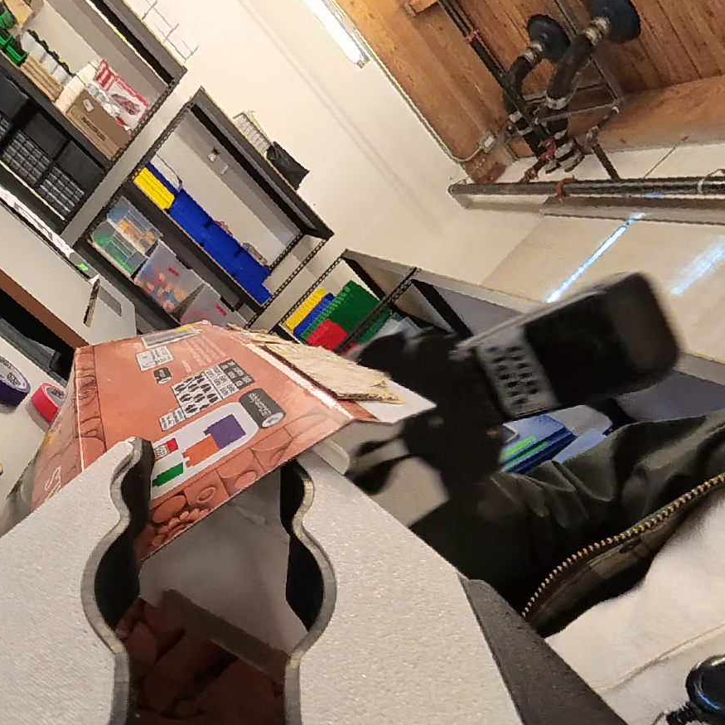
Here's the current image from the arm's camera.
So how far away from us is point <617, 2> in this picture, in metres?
4.218 metres
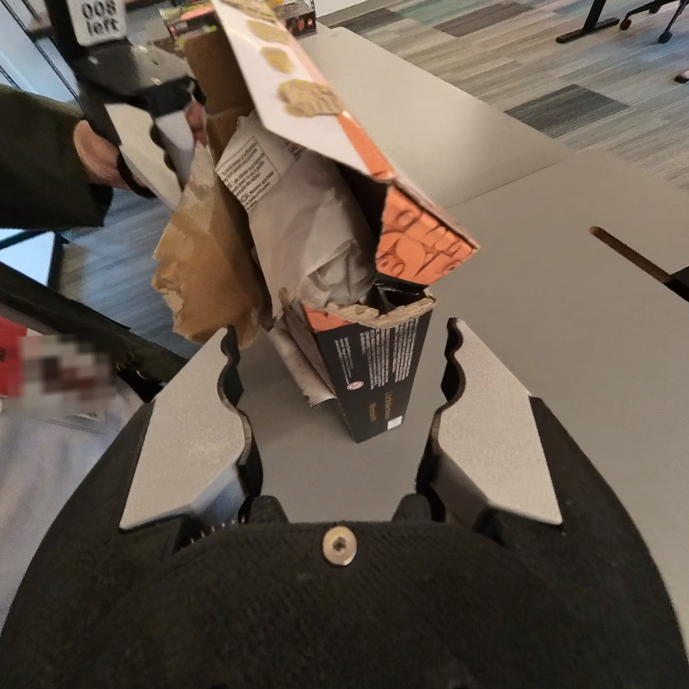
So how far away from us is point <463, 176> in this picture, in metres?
0.603 metres
